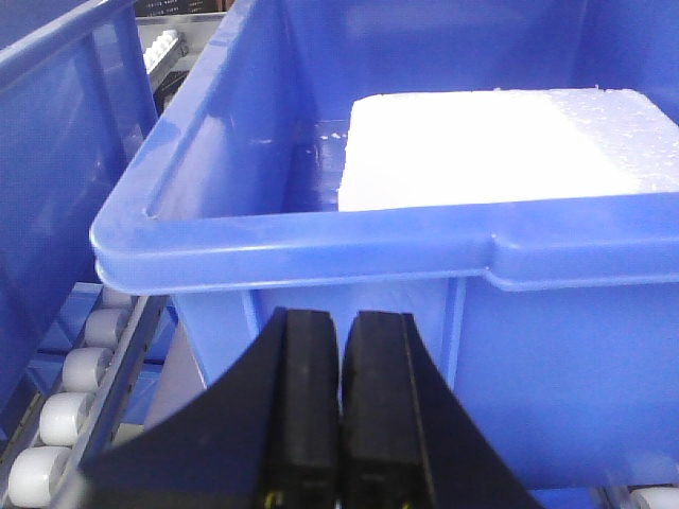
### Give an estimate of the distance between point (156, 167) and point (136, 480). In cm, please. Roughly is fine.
~14 centimetres

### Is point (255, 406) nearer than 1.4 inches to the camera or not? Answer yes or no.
No

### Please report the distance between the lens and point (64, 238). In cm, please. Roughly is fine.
~38 centimetres

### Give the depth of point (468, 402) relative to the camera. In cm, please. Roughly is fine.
~21 centimetres

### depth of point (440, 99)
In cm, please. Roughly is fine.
~46 centimetres

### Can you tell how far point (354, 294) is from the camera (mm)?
~173 millimetres

